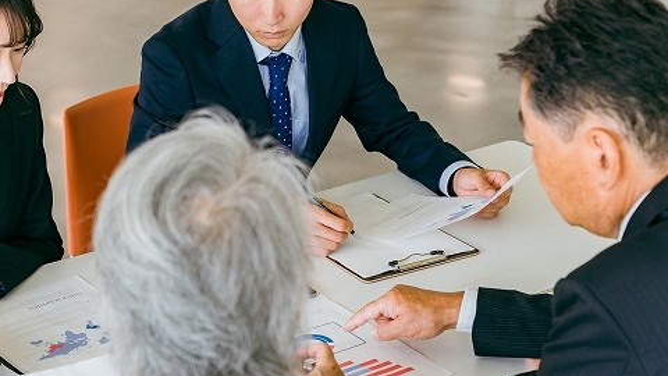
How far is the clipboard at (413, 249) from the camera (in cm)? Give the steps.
Endpoints: (344, 201), (455, 260)
Actual span ≈ 27.6 cm
Span in the image = √((455 − 344)² + (260 − 201)²) = 126 px
Focal length ≈ 1160 px
Depth = focal length × actual span / span in the image = 1160 × 27.6 / 126 = 254.1 cm
